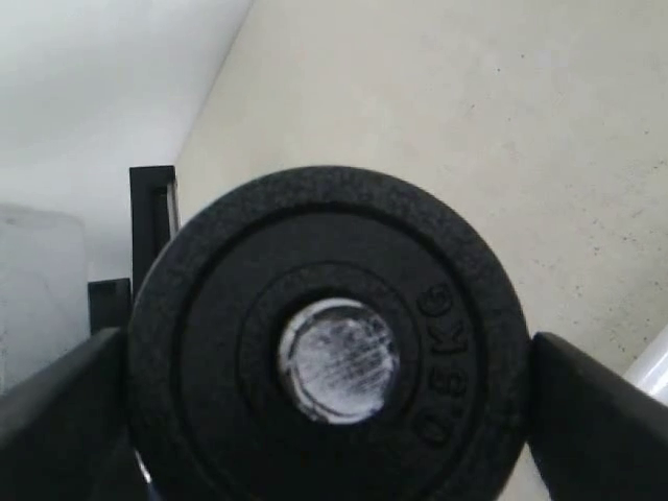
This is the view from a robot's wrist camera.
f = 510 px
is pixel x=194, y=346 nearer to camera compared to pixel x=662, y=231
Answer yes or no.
Yes
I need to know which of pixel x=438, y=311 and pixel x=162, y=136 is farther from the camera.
Of the two, pixel x=438, y=311 and pixel x=162, y=136, the farther is pixel x=162, y=136.
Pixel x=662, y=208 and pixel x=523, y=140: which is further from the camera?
Between pixel x=662, y=208 and pixel x=523, y=140, the more distant from the lens is pixel x=523, y=140.
